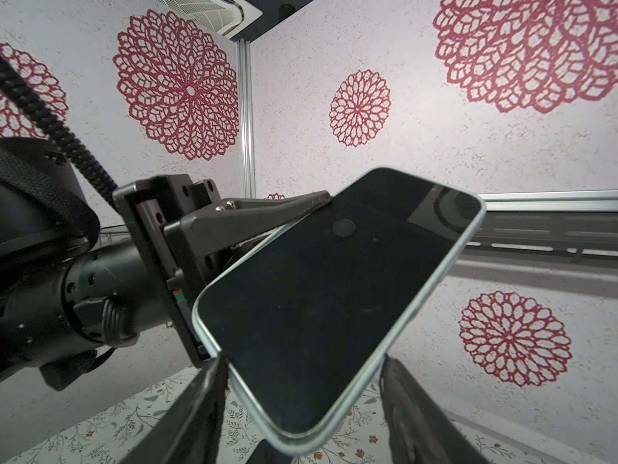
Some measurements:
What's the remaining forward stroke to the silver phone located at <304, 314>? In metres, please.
Around 0.016 metres forward.

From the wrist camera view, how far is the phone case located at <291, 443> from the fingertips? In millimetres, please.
The phone case located at <291, 443> is 22 millimetres away.

